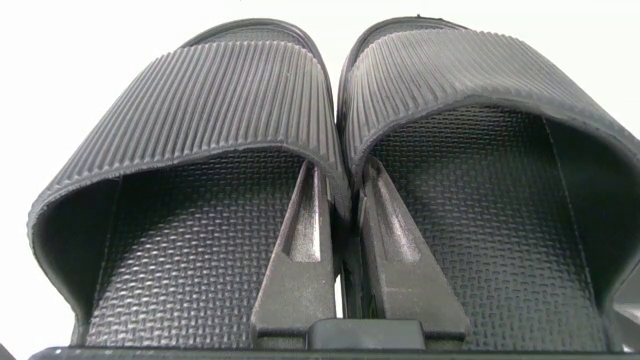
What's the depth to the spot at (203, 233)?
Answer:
Looking through the camera, the spot at (203, 233) is about 118 mm away.
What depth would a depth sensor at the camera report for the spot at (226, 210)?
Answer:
In this image, the depth of the spot at (226, 210) is roughly 127 mm.
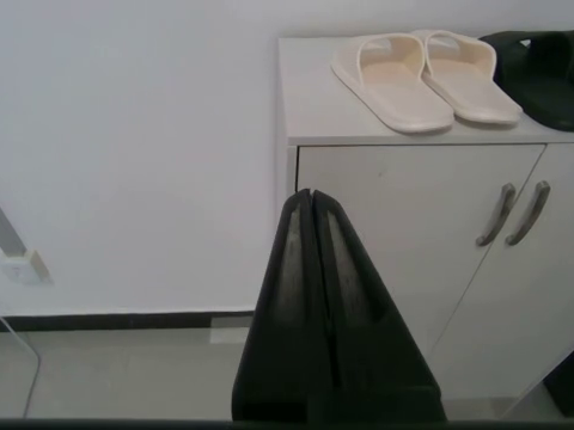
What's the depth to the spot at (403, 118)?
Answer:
Looking through the camera, the spot at (403, 118) is about 327 mm away.
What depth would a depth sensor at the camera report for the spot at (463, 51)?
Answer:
In this image, the depth of the spot at (463, 51) is roughly 398 mm.
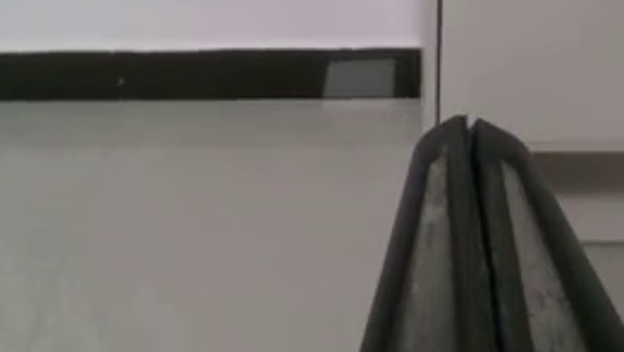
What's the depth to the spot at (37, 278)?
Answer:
Looking through the camera, the spot at (37, 278) is about 753 mm away.
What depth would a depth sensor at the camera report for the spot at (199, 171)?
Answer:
In this image, the depth of the spot at (199, 171) is roughly 841 mm.
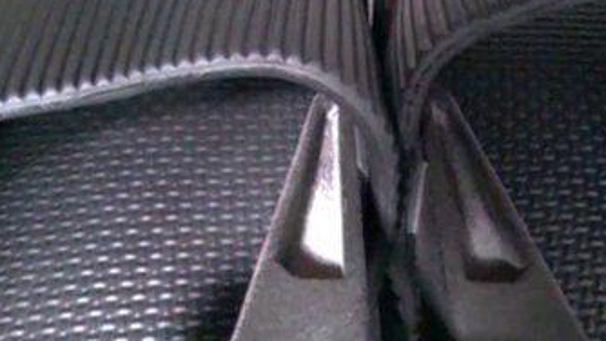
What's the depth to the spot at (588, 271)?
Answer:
Looking through the camera, the spot at (588, 271) is about 132 mm away.
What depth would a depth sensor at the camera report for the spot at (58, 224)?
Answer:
In this image, the depth of the spot at (58, 224) is roughly 138 mm.
